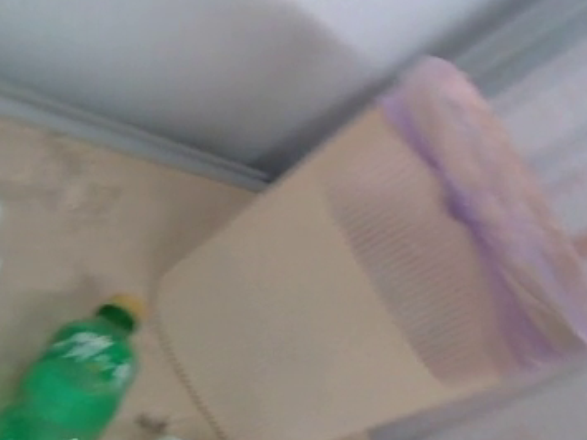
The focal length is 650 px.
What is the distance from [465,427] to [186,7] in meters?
0.557

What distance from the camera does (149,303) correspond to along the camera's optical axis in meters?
0.561

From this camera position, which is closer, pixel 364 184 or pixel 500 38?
pixel 364 184

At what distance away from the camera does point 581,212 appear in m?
0.711

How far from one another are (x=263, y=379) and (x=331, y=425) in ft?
0.218

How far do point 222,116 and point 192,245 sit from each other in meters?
0.229

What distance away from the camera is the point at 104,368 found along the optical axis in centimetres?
40.6

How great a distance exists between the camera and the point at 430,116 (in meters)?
0.412

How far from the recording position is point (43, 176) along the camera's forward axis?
1.780 ft

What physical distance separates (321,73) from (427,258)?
44.5cm

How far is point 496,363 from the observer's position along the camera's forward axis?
0.435m

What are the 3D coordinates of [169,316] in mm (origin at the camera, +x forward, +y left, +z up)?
(546, 104, -82)

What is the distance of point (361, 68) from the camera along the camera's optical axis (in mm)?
834

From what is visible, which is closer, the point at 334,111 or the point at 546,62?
the point at 546,62

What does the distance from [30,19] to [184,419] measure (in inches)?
14.89

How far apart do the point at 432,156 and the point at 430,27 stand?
447 millimetres

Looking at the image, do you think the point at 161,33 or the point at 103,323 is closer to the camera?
the point at 103,323

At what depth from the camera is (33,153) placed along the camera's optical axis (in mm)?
548

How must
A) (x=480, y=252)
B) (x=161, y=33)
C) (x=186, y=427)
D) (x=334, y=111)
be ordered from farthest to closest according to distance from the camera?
(x=334, y=111)
(x=161, y=33)
(x=186, y=427)
(x=480, y=252)

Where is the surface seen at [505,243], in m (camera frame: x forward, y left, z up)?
(0.394, -0.132, -0.015)

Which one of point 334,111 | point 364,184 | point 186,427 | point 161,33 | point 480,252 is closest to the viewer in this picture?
point 480,252

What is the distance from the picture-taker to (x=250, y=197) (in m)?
0.804

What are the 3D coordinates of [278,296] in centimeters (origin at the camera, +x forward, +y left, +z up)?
(48.3, 1.1, -5.8)
